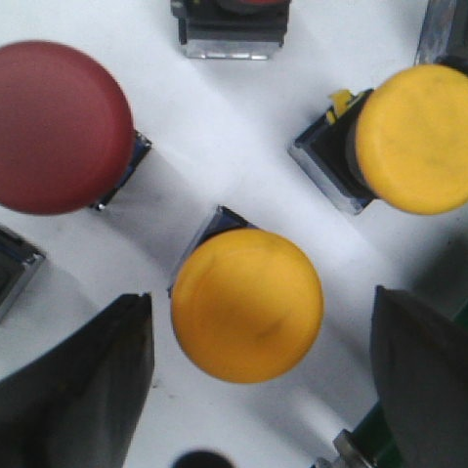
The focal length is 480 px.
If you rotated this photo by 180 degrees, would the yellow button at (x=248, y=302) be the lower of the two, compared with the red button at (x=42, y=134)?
no
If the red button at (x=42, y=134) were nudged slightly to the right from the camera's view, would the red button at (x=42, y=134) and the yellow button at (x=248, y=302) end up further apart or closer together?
closer together
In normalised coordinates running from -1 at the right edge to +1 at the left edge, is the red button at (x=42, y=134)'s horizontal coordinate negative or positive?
positive
